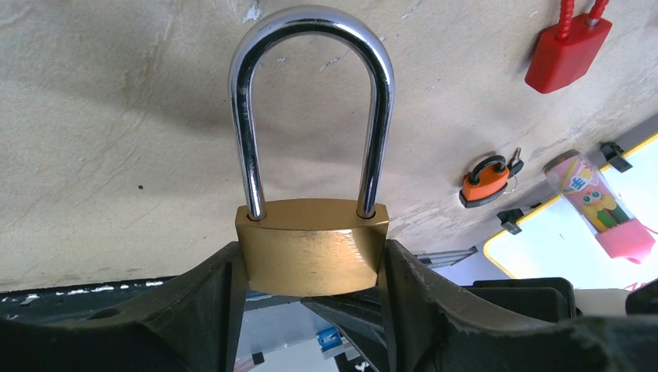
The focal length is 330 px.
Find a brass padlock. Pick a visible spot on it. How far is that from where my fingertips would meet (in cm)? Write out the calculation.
Where the fingertips would meet: pixel (316, 245), depth ≈ 14.8 cm
Brass padlock: pixel (311, 239), depth ≈ 11.9 cm
Forward = object depth − fingertip depth = 11.9 − 14.8 = -2.9 cm
Right of the fingertips ≈ 0.0 cm
Down from the fingertips ≈ -0.7 cm
Total distance = √(forward² + right² + down²) = √((-2.9)² + 0.0² + (-0.7)²) = 3.0 cm
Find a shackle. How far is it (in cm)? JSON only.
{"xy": [305, 19], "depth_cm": 7.7}
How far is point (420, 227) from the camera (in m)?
0.429
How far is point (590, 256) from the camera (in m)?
0.472
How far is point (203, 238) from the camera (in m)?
0.235
